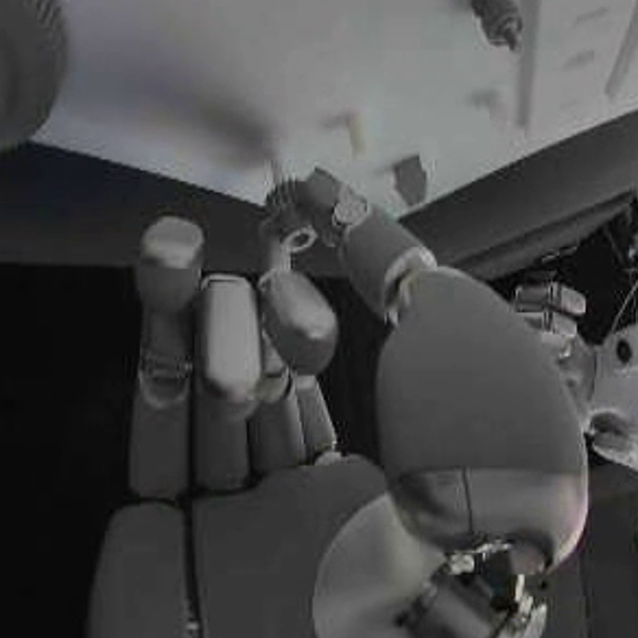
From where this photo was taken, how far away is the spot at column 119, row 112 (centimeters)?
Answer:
Looks like 8.1 cm.
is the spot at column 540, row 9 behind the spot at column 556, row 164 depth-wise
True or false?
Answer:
False
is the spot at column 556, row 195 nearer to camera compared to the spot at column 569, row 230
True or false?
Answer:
True
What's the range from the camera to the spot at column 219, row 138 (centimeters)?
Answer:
11.2 cm, roughly.
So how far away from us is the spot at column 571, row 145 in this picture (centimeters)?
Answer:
Its depth is about 18.5 cm.
